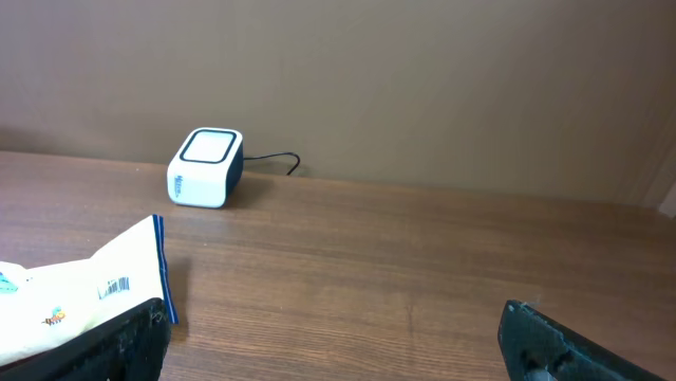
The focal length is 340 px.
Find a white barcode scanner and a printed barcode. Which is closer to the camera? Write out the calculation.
White barcode scanner: at (207, 163), depth ≈ 50.3 cm
Printed barcode: at (116, 286), depth ≈ 30.1 cm
Comparison: 30.1 < 50.3
Closer to the camera: printed barcode
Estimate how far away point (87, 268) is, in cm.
31.6
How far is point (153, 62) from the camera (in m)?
0.583
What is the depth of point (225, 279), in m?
0.374
